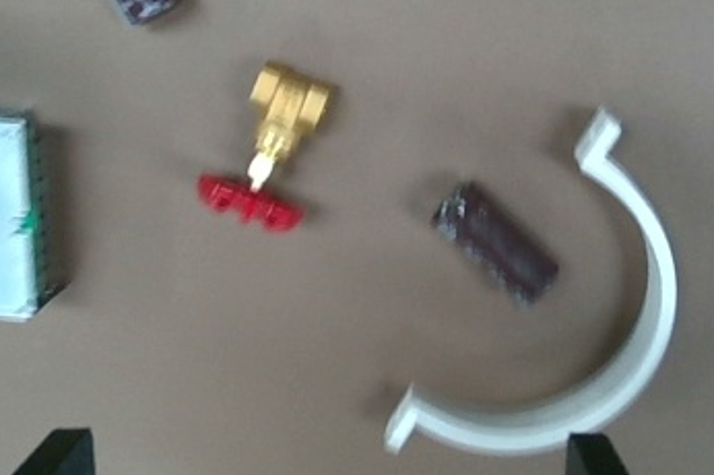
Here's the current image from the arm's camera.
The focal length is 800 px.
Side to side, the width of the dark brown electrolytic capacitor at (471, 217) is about 1.1 inches.
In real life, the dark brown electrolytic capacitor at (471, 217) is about 2.6 inches long.
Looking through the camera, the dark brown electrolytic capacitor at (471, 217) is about 15.3 inches away.
